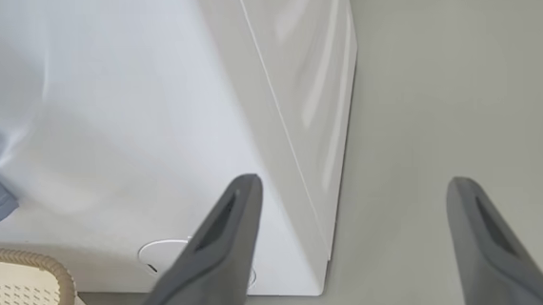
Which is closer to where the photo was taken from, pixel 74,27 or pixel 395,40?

pixel 74,27

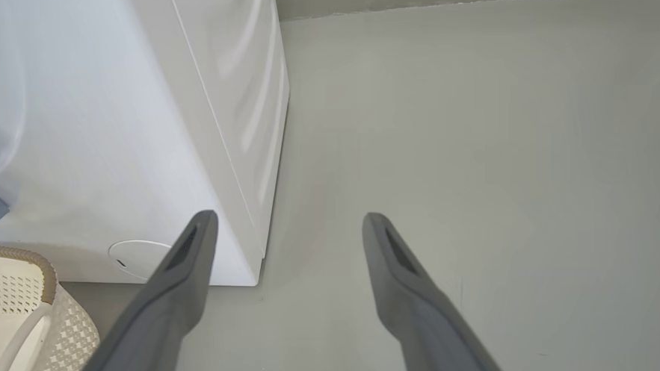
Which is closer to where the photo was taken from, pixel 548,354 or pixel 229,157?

pixel 229,157

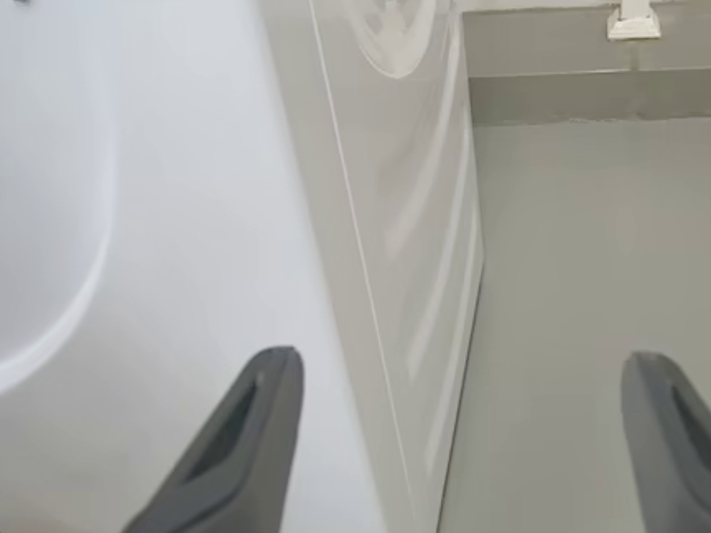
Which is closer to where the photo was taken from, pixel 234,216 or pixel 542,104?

pixel 234,216

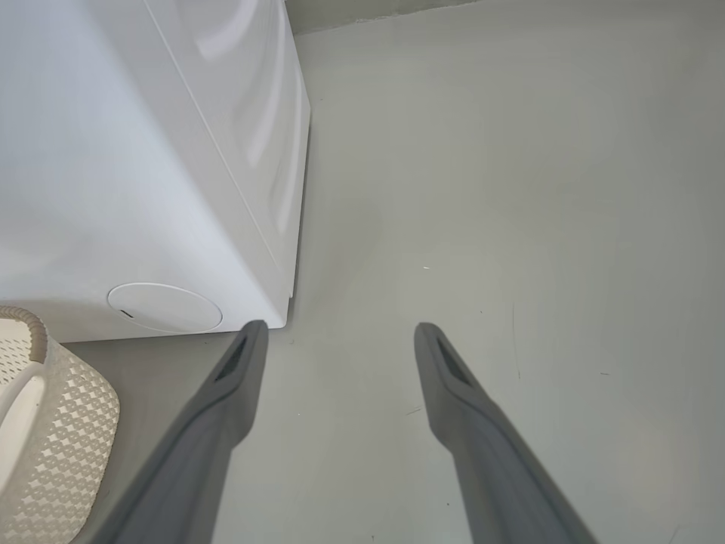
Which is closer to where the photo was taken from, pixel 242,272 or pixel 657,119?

pixel 242,272

